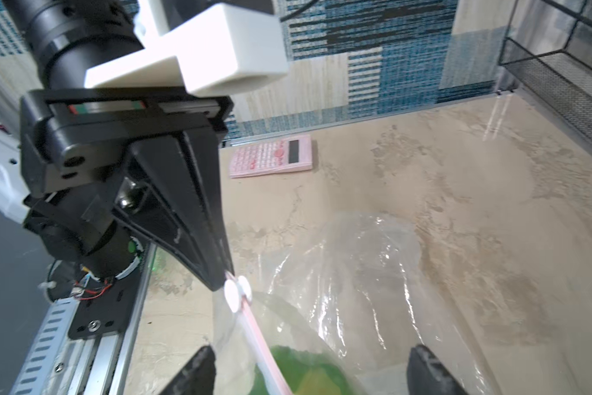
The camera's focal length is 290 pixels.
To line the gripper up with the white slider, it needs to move 0.04 metres left.
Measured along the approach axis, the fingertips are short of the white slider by 0.05 metres.
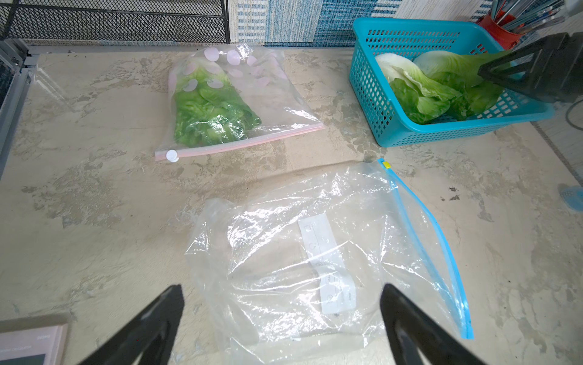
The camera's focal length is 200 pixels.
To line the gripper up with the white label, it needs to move 0.07 metres right.
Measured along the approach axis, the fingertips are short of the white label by 0.16 metres.
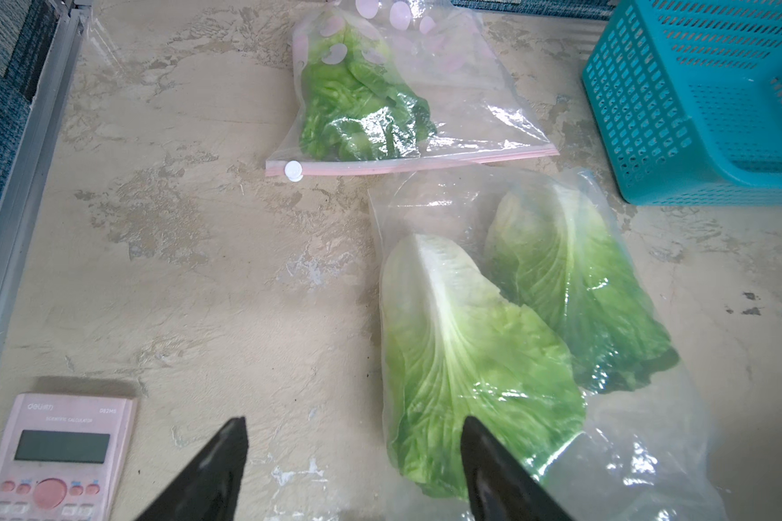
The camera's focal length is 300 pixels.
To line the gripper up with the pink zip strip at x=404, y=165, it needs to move 0.04 metres right.
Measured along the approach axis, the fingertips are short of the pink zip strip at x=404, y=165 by 0.21 metres.
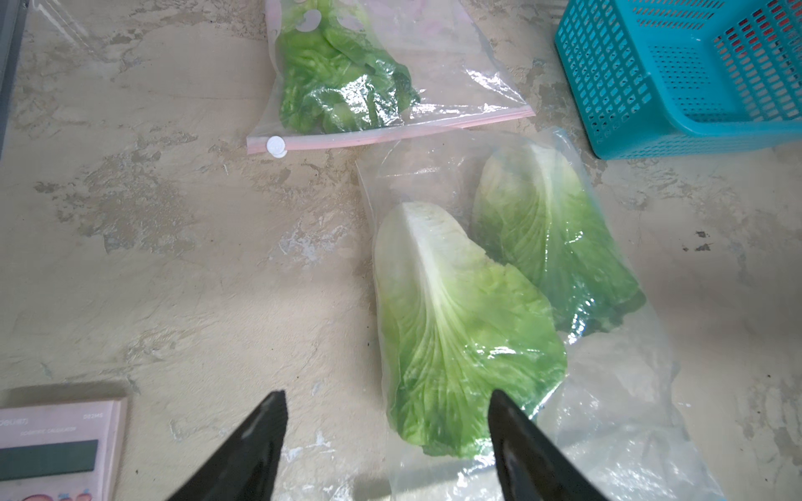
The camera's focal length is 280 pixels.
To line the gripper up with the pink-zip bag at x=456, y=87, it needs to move 0.07 metres right.
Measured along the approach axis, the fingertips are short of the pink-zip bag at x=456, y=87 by 0.25 metres.
